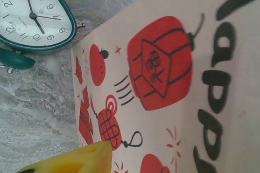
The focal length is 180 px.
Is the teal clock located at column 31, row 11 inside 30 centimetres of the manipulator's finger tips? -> Yes
